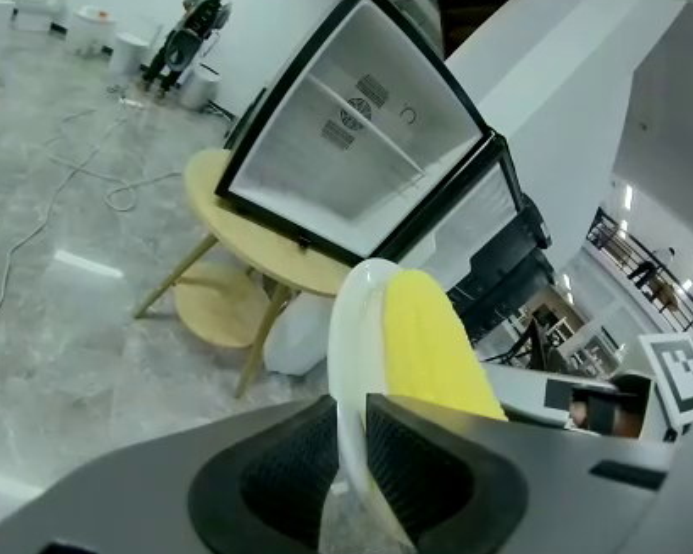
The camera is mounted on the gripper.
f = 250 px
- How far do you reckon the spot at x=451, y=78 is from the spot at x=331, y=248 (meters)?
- Around 0.457m
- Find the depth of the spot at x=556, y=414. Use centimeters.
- Around 11.6cm
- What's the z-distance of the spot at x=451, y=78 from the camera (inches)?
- Around 15.7in
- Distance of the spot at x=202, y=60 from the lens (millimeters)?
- Around 2255mm
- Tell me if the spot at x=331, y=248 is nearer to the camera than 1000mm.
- Yes
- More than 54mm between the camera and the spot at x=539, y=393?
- Yes
